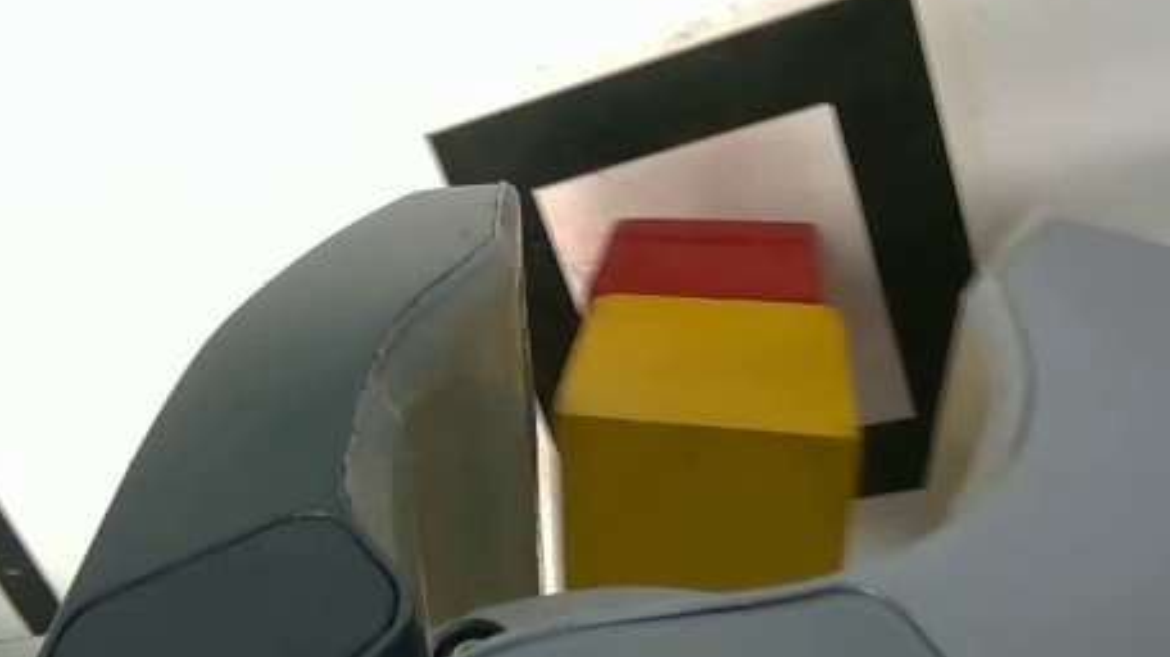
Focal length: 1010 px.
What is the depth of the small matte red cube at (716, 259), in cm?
18.5
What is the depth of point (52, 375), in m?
0.265
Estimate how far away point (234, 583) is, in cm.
7.0
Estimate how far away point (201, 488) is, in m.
0.078
